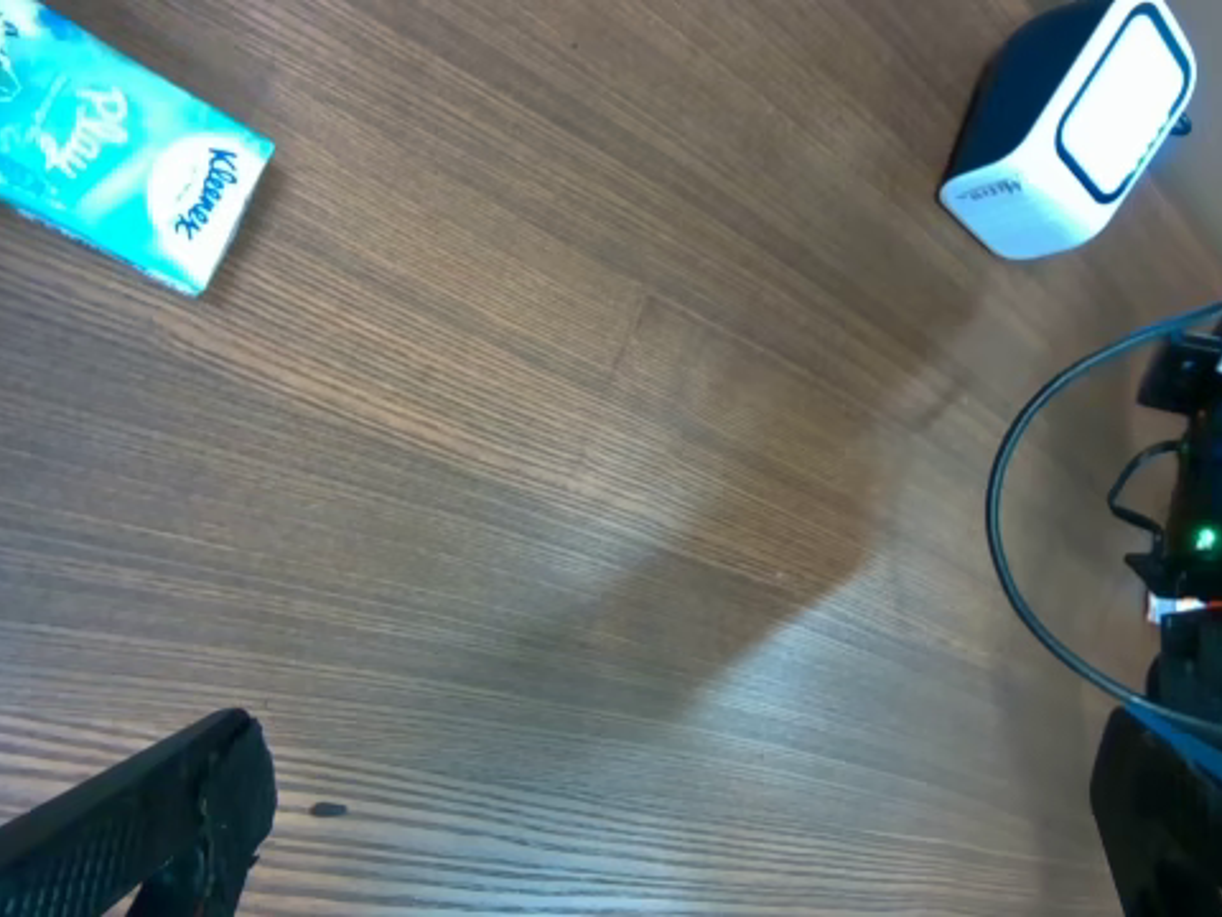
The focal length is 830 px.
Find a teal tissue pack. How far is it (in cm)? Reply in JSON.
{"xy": [52, 123], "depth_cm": 22.0}
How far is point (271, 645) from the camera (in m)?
0.293
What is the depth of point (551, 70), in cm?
32.7
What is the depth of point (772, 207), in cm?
40.0
